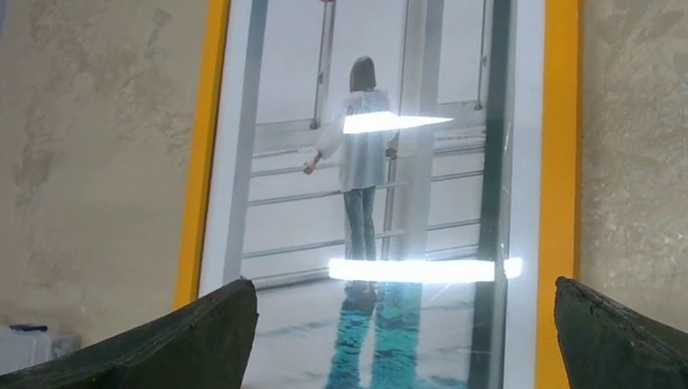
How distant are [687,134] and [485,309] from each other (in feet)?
0.52

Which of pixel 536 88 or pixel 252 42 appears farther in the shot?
pixel 252 42

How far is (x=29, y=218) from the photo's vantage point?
651mm

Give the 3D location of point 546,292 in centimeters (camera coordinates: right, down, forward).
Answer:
(12.0, 5.8, 28.6)

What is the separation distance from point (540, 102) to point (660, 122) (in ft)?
0.23

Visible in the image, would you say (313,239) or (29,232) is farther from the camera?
(29,232)

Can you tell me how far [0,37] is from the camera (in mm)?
770

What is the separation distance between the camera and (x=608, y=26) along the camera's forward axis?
29.8cm

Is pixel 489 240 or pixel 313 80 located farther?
pixel 313 80

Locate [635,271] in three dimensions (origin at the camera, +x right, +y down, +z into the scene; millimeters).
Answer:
(167, 44, 269)

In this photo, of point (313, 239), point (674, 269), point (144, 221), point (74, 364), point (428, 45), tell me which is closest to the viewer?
point (74, 364)

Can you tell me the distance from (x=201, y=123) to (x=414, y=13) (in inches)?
8.75

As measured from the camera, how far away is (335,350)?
37.2 cm

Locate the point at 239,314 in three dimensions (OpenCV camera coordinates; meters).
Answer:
(-0.027, 0.032, 0.138)

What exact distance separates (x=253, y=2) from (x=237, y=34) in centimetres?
3.2

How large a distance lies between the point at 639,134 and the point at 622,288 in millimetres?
92

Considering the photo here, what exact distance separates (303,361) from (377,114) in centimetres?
19.5

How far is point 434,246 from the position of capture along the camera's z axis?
34.1 centimetres

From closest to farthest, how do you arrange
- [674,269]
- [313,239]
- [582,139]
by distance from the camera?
[674,269] → [582,139] → [313,239]

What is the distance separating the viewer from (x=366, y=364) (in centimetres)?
35.5

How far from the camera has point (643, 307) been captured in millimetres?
265

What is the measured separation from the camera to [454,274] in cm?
32.8

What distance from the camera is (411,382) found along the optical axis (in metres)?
0.33
